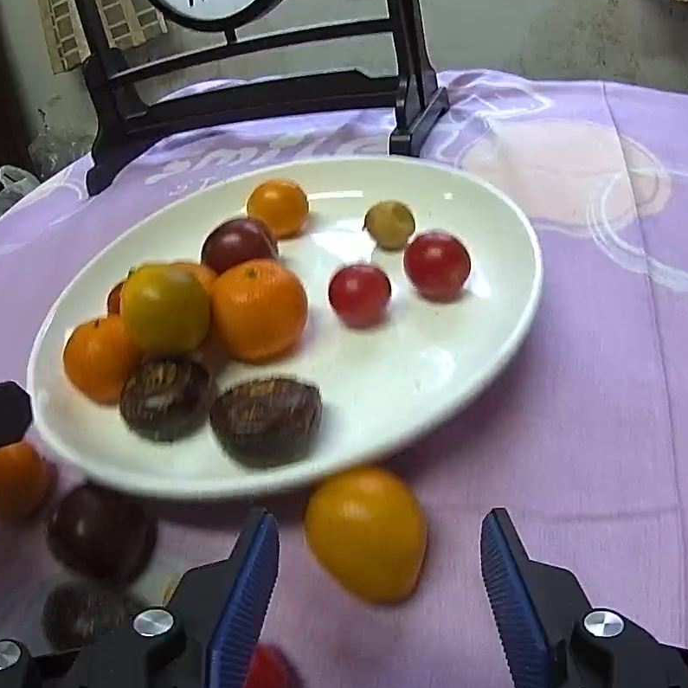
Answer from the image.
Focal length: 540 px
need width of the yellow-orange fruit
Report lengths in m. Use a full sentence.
To fit around the yellow-orange fruit, the fingers should spread 0.042 meters.
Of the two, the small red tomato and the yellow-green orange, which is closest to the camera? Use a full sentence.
The nearer to the camera, of the small red tomato and the yellow-green orange, is the small red tomato.
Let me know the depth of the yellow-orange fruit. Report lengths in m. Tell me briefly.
The yellow-orange fruit is at a depth of 0.147 meters.
